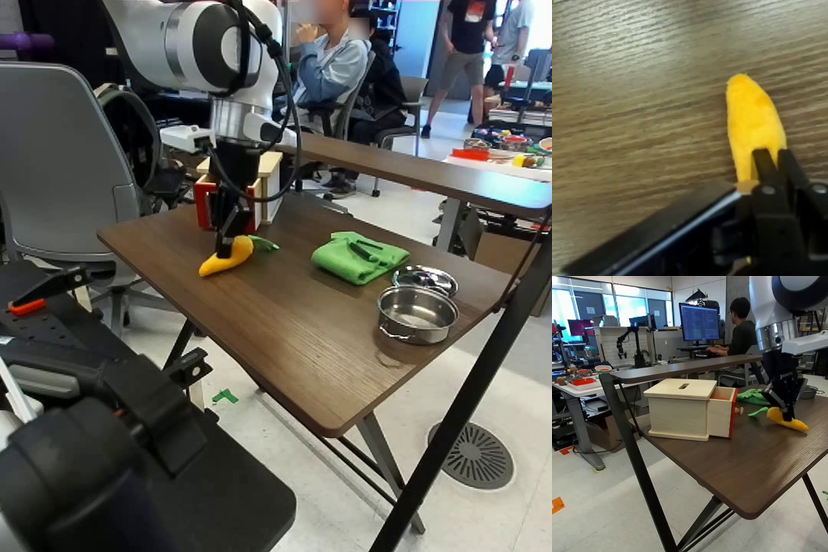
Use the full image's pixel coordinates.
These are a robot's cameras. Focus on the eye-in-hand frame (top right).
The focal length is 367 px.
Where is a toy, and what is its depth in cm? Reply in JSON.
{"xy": [750, 114], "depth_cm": 17.7}
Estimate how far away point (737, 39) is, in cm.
19.2
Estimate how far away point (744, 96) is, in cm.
18.2
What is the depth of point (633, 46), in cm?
19.9
